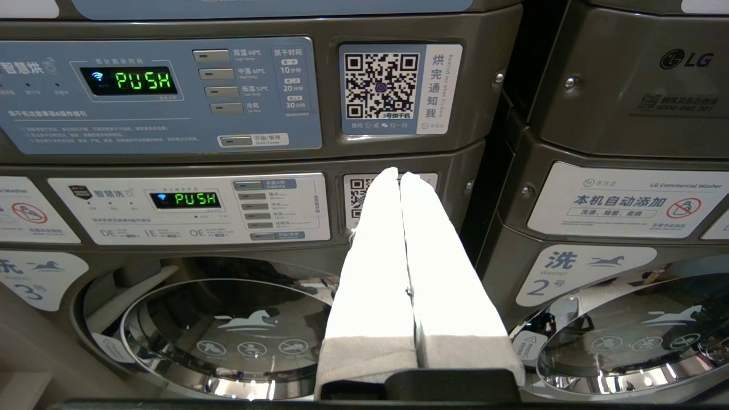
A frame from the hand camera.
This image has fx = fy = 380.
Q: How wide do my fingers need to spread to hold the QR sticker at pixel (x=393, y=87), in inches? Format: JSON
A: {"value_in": 3.9}
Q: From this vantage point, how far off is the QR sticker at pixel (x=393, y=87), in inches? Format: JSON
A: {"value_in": 12.6}
